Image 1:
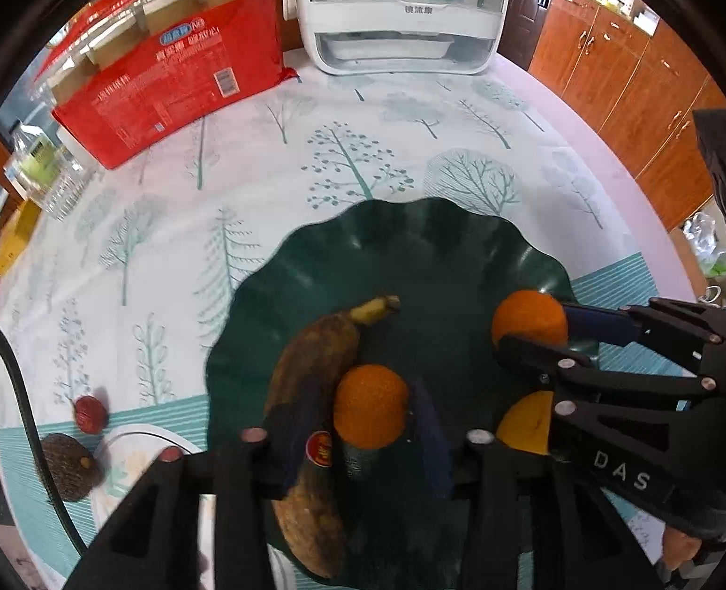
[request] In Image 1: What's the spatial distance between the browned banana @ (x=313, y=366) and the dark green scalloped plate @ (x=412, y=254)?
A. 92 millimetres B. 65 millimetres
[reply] A.
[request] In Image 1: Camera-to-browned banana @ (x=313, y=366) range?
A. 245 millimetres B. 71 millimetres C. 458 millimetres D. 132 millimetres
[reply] D.
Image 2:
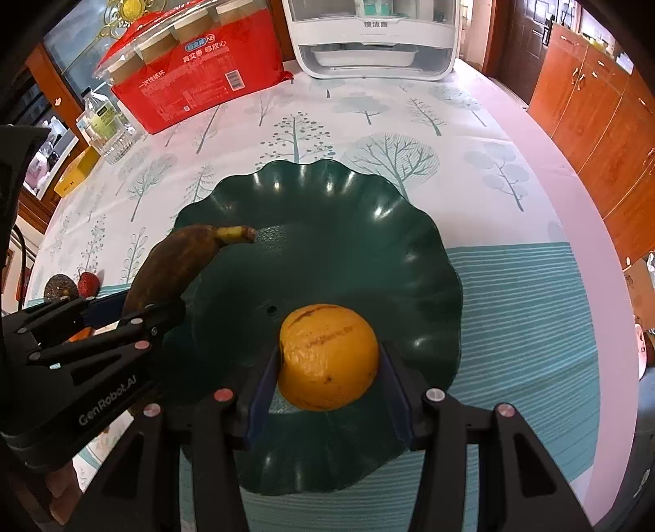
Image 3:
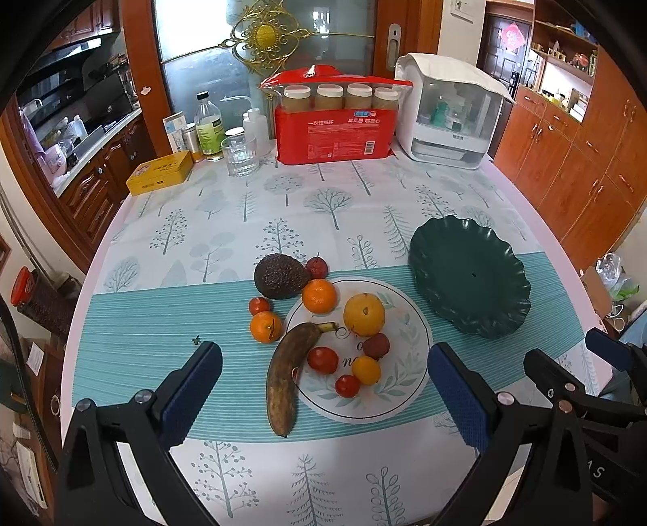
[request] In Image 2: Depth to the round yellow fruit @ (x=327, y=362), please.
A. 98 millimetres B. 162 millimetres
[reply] A.
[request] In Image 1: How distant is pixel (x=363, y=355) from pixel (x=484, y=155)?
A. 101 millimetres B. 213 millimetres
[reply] B.
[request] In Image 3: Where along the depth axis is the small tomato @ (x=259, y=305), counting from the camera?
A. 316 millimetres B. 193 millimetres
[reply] A.
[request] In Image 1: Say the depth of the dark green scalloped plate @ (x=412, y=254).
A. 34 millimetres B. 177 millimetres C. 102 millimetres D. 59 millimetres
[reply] B.
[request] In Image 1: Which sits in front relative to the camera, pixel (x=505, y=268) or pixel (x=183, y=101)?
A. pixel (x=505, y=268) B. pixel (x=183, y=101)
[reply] A.
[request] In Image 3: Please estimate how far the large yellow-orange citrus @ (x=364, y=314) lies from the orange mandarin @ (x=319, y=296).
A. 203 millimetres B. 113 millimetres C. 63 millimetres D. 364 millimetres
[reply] C.
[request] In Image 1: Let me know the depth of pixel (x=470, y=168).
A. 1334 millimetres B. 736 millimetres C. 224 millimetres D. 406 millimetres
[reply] C.
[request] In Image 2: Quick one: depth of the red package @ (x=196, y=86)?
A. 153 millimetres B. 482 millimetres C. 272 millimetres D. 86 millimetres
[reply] C.
